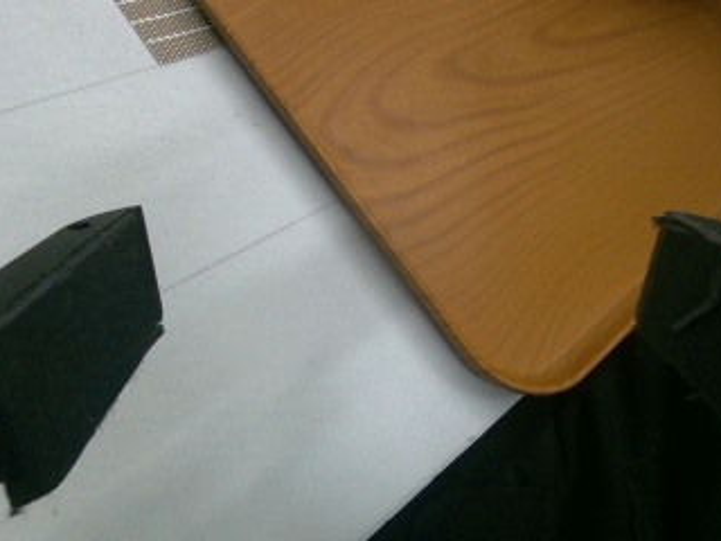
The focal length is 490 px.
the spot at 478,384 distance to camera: 189 mm
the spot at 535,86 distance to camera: 259 mm
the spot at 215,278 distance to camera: 178 mm
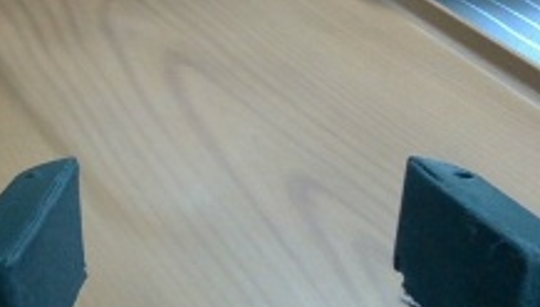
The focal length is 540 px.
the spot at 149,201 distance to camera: 230 mm
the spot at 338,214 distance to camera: 229 mm
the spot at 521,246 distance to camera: 76 mm
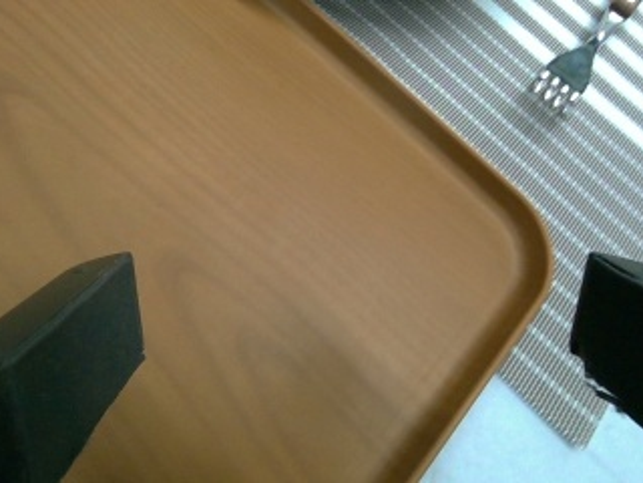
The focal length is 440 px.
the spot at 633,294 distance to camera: 78 mm
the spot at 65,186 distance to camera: 158 mm
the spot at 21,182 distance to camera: 155 mm
